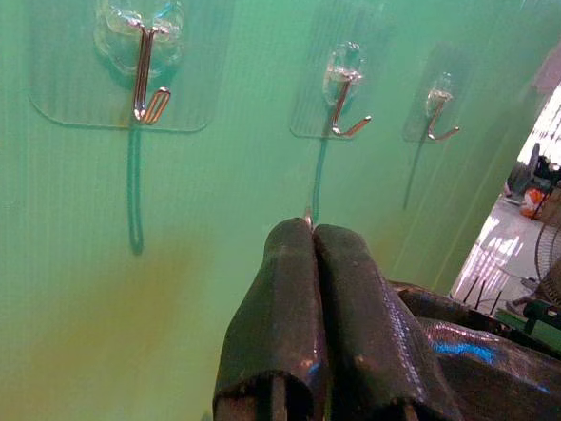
i need the depth for point (539, 365)
No need to be exact.
approximately 114 millimetres
How much distance separates the camera from point (482, 361)? No need to be exact.
approximately 111 millimetres
distance from camera to point (395, 330)? No need to be exact.
approximately 60 millimetres
is point (309, 271) more distant from the lens than point (165, 92)
Reply YES or NO.
NO
Depth-wise, point (330, 89) or point (432, 57): which comes first?
point (330, 89)
